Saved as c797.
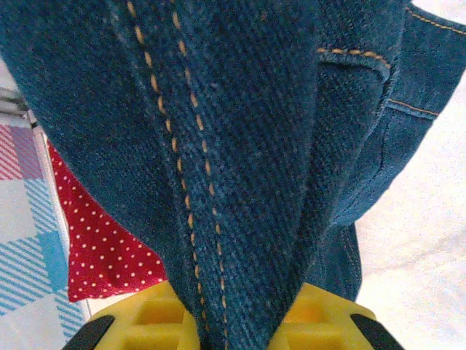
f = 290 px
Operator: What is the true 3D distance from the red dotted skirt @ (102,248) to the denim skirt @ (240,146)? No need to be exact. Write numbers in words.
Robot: two hundred seventy-four millimetres
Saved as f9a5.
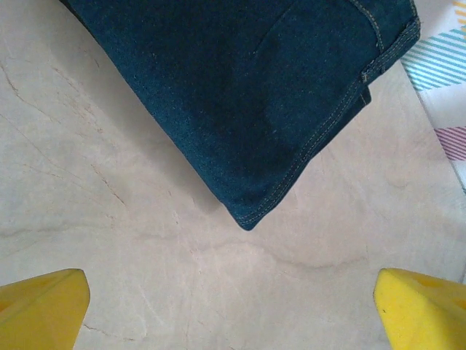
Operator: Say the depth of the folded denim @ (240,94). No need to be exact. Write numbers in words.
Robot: one hundred ninety-eight millimetres
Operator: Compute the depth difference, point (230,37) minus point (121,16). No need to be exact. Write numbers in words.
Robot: thirty-six millimetres
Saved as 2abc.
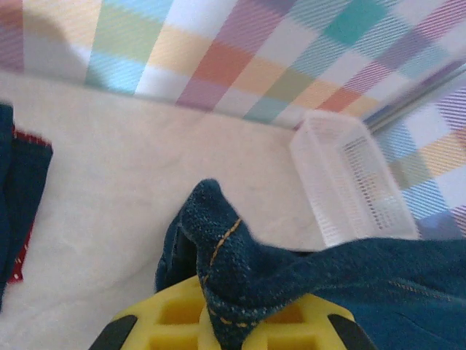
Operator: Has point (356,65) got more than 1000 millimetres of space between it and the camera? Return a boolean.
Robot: false
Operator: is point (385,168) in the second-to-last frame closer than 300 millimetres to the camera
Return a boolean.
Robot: false
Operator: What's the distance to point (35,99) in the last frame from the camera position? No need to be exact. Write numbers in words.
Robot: four hundred forty-five millimetres
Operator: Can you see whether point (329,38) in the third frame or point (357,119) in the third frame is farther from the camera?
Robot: point (357,119) in the third frame
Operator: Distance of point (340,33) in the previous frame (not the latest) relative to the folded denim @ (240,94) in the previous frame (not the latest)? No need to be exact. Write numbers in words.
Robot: eighty-nine millimetres
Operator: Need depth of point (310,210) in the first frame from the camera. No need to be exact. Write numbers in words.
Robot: sixty millimetres
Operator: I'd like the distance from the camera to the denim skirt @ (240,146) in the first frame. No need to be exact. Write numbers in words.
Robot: fifty-two millimetres
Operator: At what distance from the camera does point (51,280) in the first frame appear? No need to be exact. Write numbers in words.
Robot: four hundred sixteen millimetres
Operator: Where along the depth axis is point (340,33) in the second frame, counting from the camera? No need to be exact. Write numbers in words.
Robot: two hundred nine millimetres
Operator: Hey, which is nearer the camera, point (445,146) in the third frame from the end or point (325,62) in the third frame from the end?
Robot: point (325,62) in the third frame from the end
